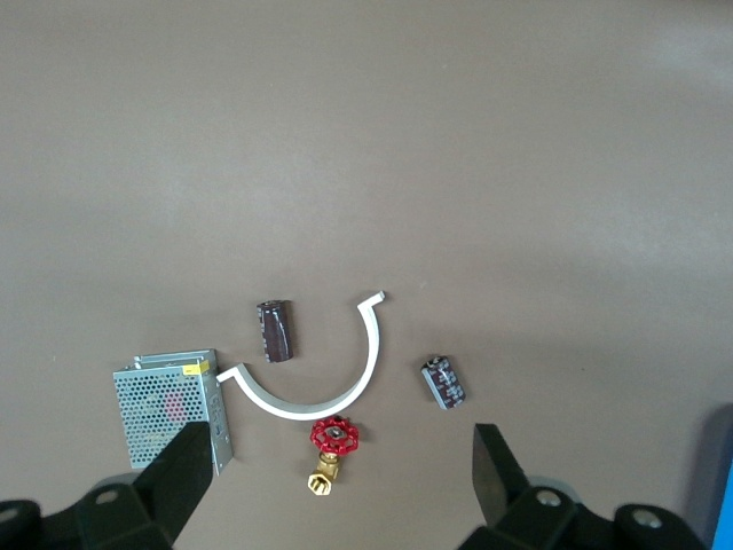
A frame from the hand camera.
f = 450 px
Operator: Report the depth value at the spot at pixel [628, 154]. Give it in metres. Leave out the unit.
Robot: 0.425
Operator: How far is the spot at pixel [420, 433] from where the picture was taken? Give it in metres. Leave out the unit.
Robot: 0.480
Operator: Is the spot at pixel [113, 450] at a shallower depth than the spot at pixel [592, 272]?
Robot: nope
Operator: Using depth, how far is the spot at pixel [50, 46] from the spot at pixel [420, 433]? Give it in metres. Leave out the unit.
Robot: 0.574
Operator: What distance is the spot at pixel [708, 476] from the camera at? Give it in metres. Leave out the unit.
Robot: 0.454
Operator: How far back from the lens is the spot at pixel [50, 46]? Give it in metres. Leave out the unit.
Robot: 0.471
Operator: What's the distance from my viewpoint to the spot at pixel [297, 447]? Give it in metres. Leave out the unit.
Robot: 0.497
